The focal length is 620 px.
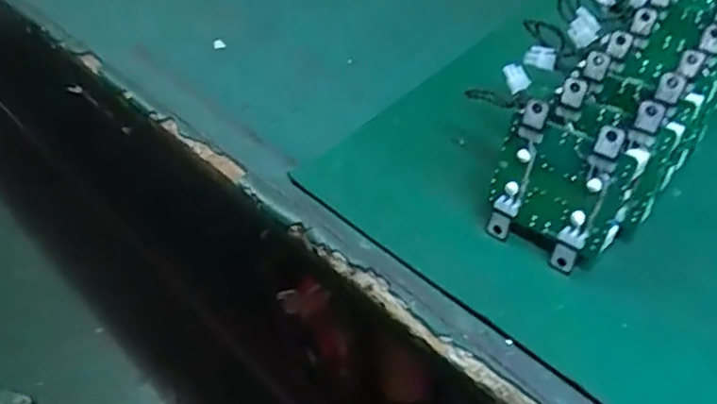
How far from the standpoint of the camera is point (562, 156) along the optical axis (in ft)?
1.286

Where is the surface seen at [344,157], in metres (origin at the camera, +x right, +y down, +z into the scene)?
(-0.011, -0.036, 0.491)

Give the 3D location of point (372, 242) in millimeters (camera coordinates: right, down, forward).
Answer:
(10, 28, 432)

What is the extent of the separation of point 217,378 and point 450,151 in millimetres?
801

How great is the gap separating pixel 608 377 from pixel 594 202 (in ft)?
0.347

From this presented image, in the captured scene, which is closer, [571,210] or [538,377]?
[538,377]

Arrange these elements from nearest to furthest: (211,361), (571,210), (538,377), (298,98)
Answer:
1. (538,377)
2. (571,210)
3. (298,98)
4. (211,361)

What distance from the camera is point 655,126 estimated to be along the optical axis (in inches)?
14.85

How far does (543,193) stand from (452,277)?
0.082 m

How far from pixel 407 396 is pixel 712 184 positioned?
50.9cm

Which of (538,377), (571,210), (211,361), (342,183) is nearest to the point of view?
(538,377)

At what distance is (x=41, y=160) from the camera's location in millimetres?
1763

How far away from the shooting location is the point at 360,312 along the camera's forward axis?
2.663 ft

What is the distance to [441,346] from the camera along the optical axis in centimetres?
38.6

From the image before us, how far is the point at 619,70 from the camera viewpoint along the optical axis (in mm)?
444

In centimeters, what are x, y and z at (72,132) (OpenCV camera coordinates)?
(-78.6, -19.0, 169.9)

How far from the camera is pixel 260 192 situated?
19.20 inches

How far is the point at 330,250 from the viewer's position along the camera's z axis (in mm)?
443

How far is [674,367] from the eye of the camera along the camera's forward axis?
1.160 ft

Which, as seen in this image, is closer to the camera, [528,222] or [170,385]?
[528,222]

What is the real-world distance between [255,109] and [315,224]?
1.178ft

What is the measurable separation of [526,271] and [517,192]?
5.3 cm

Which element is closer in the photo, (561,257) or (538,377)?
(538,377)
